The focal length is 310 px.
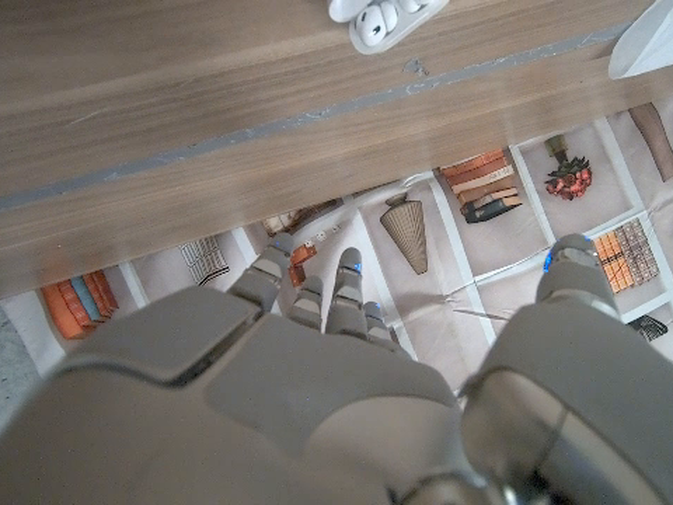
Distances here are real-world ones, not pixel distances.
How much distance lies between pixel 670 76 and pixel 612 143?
12.0 cm

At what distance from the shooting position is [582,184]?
519 mm

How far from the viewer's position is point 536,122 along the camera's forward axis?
0.46 meters

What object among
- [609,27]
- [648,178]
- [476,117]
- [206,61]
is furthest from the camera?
[648,178]

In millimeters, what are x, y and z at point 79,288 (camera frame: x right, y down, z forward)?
(-397, 54, 557)

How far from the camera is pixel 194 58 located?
0.627ft

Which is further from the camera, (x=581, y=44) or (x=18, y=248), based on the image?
(x=18, y=248)

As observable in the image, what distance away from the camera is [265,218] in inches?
20.71

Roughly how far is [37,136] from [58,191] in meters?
0.08

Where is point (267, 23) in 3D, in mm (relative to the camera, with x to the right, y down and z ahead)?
(-35, -114, 179)

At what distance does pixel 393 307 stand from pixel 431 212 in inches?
6.65

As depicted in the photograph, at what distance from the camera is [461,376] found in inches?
19.93

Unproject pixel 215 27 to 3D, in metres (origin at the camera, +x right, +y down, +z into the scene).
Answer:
(-0.060, -0.106, 0.175)

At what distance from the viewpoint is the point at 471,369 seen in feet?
1.67

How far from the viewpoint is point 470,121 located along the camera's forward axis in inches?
15.01

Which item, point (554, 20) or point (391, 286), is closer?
point (554, 20)

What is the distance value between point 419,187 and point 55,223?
45.9cm

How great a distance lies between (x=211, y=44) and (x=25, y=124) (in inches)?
4.62

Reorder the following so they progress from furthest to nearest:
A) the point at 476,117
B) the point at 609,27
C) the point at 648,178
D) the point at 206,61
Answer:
the point at 648,178, the point at 476,117, the point at 609,27, the point at 206,61

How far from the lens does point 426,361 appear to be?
51.2cm

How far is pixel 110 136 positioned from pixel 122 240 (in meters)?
0.24

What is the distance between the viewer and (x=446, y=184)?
532mm

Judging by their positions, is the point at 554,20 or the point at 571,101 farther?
the point at 571,101
